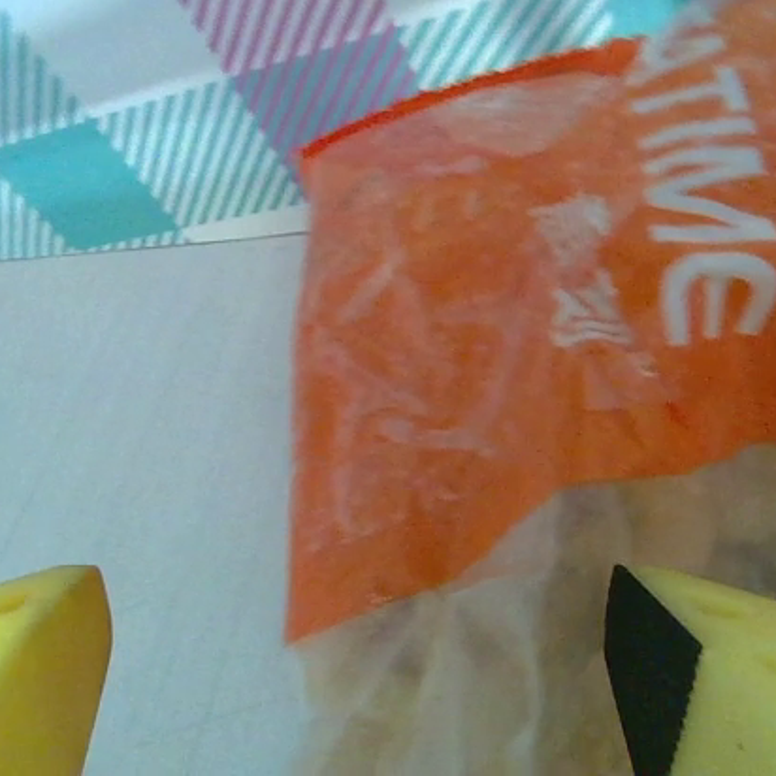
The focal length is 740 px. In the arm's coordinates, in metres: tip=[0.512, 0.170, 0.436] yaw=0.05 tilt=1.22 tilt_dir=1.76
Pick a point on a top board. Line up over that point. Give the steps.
Top board: pixel (36, 419)
Where the gripper would land: (495, 737)
Error right in the image ≈ -0.143 m
Error up in the image ≈ 0.109 m
Image right, in the arm's axes = (cos(yaw), sin(yaw)) = (cos(0.05), sin(0.05)) = (0.999, 0.050)
Image up, in the arm's axes = (-sin(yaw), cos(yaw)) = (-0.050, 0.999)
Move = error right × image right + error up × image up = -0.143 × (0.999, 0.050) + 0.109 × (-0.050, 0.999) = (-0.148, 0.102) m
New position = tip + move = (0.512, 0.170) + (-0.148, 0.102) = (0.364, 0.272) m
Distance to move = √((-0.148)² + 0.102²) = 0.180 m
Lined up to begin with (within 0.02 m)? 0.180 ≥ 0.02, so no
